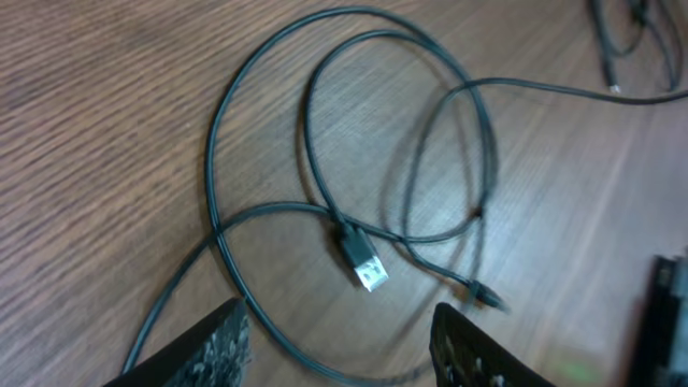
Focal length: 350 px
1. Does the width of the plug seen at (357, 246) exceed 0.03 m? True or false?
False.
